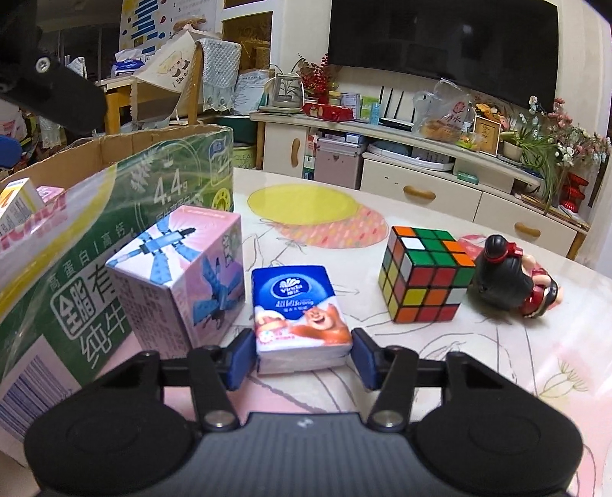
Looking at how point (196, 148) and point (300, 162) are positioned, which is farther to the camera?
point (300, 162)

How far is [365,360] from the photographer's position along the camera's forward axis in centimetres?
10.4

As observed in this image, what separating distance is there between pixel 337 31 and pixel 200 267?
4.956 ft

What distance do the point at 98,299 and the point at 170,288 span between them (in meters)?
0.07

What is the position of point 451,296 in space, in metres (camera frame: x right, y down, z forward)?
(0.099, 0.021, 0.174)

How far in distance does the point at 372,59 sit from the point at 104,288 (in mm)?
1454

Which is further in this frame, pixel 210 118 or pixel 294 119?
pixel 210 118

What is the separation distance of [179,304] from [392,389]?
9.0 cm

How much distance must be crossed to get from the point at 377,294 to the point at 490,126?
1228 mm

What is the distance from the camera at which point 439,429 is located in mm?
49

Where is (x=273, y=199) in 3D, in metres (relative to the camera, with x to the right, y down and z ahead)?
(-0.040, -0.083, 0.345)

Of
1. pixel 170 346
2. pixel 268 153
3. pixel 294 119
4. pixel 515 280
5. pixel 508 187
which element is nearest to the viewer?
pixel 170 346

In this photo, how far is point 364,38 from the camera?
102.6cm

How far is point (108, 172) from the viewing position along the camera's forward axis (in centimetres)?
11.5

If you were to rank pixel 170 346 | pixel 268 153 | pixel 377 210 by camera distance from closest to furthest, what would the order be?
1. pixel 170 346
2. pixel 377 210
3. pixel 268 153

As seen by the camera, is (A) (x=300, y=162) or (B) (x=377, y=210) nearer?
(B) (x=377, y=210)

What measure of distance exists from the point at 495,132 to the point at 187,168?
1298mm

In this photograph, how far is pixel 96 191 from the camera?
0.364ft

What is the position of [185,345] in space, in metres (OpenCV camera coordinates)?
(-0.058, 0.039, 0.125)

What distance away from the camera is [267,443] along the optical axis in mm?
49

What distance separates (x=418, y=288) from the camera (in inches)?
6.64

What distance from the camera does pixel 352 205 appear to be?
34.7 centimetres

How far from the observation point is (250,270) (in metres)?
0.22
